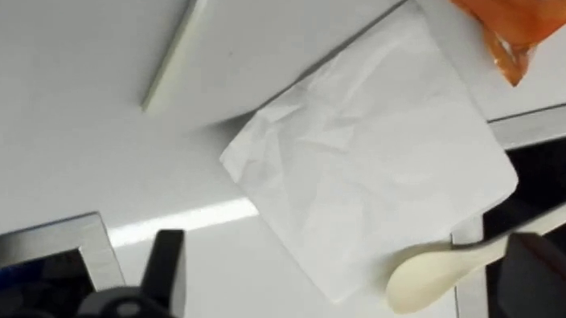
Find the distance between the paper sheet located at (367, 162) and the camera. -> About 30.7 cm from the camera.
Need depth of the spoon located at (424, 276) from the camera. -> The spoon located at (424, 276) sits about 33.4 cm away.
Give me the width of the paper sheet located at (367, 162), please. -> Something like 12.0 cm.
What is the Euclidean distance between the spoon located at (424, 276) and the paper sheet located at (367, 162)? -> Approximately 7.9 cm.
